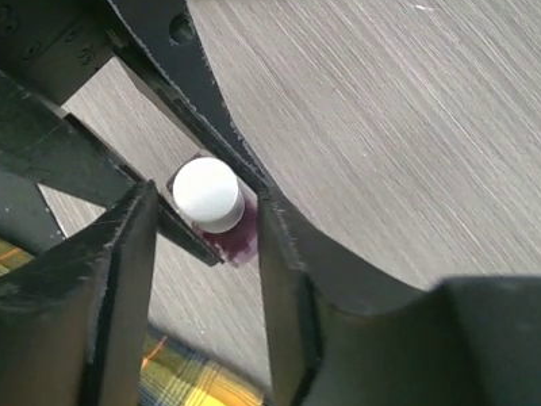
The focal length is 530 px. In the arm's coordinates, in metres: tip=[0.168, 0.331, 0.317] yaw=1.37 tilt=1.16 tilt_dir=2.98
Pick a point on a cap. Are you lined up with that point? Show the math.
Cap: pixel (208, 190)
Spot straight below the gripper: (204, 196)
Offset right in the picture ≈ 0.004 m
Offset up in the picture ≈ -0.003 m
Picture right, in the arm's axes = (cos(yaw), sin(yaw)) = (cos(1.37), sin(1.37)) = (0.199, 0.980)
Picture up, in the arm's axes = (-sin(yaw), cos(yaw)) = (-0.980, 0.199)
Move = offset right * picture right + offset up * picture up = 0.004 * (0.199, 0.980) + (-0.003) * (-0.980, 0.199) = (0.004, 0.003) m
Goal = tip + move = (0.168, 0.331) + (0.004, 0.003) = (0.172, 0.334) m
Distance to move = sqrt(0.004^2 + 0.003^2) = 0.005 m
Lined up (within 0.02 m)? 0.005 < 0.02, so yes
